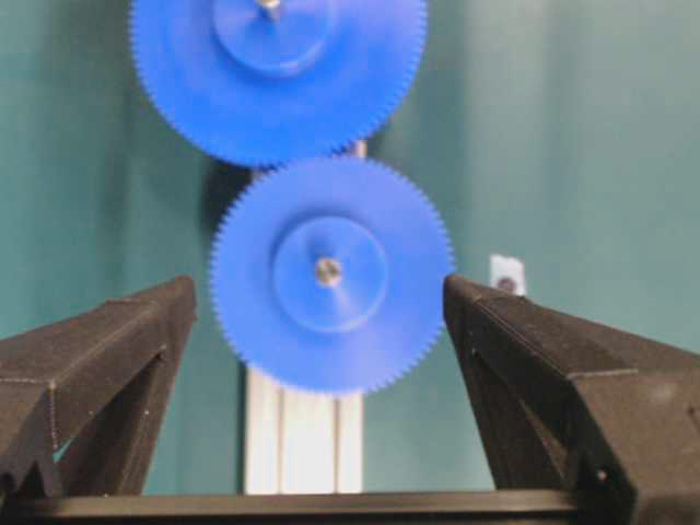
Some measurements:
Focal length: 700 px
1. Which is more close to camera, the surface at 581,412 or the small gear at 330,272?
The surface at 581,412.
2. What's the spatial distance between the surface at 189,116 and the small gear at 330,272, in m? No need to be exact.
0.12 metres.
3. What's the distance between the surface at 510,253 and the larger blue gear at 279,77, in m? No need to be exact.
0.16 metres.
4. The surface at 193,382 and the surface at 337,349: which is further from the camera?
The surface at 193,382.
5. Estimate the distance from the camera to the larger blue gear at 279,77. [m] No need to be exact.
0.36 metres.
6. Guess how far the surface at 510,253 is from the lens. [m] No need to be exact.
0.40 metres.
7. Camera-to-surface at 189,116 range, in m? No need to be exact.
0.36 metres.
